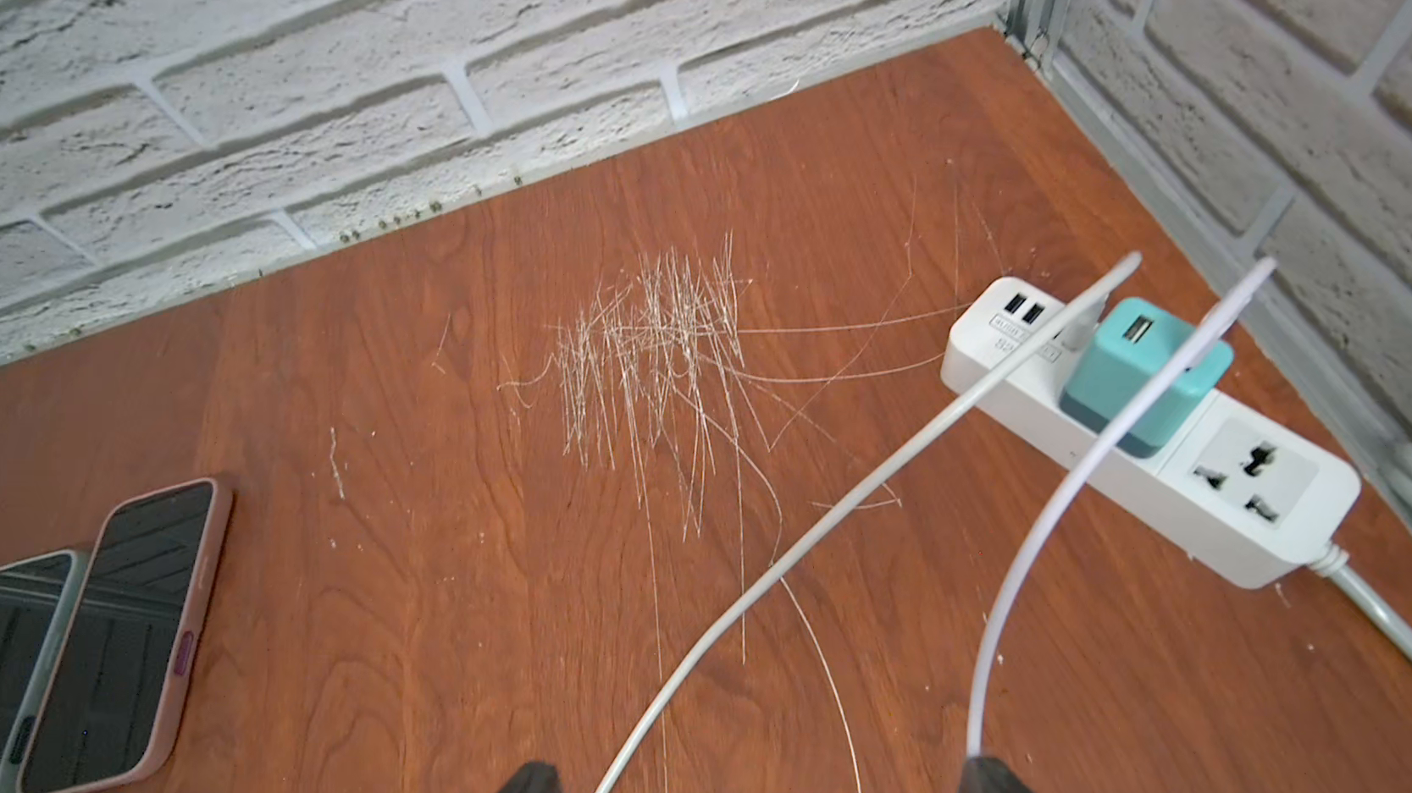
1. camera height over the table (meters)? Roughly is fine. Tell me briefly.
It's 0.26 m up.
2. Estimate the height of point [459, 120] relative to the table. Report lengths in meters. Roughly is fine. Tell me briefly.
Its height is 0.05 m.
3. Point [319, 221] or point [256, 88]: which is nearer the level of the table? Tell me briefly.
Point [319, 221] is lower.
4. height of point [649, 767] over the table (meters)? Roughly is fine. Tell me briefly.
Its height is 0.00 m.
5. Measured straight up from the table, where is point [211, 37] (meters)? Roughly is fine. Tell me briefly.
It's 0.13 m up.
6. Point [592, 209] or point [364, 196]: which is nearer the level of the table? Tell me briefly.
Point [592, 209] is lower.
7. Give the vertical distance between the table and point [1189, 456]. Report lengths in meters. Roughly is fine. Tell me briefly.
Its height is 0.03 m.
